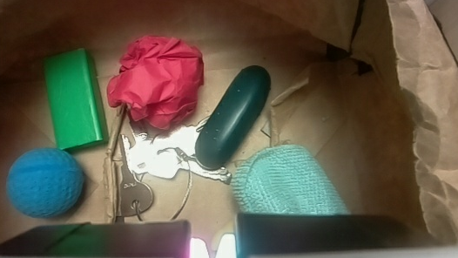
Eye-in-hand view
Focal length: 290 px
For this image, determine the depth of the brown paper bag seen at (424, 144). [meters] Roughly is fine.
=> 0.09 meters
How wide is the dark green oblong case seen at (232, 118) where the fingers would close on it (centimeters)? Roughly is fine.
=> 3 centimeters
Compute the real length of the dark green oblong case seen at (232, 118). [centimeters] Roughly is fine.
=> 7 centimeters
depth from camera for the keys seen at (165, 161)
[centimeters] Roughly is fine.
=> 19 centimeters
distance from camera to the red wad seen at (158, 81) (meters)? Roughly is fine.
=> 0.16 meters
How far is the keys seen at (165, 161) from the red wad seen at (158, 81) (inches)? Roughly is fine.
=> 2 inches
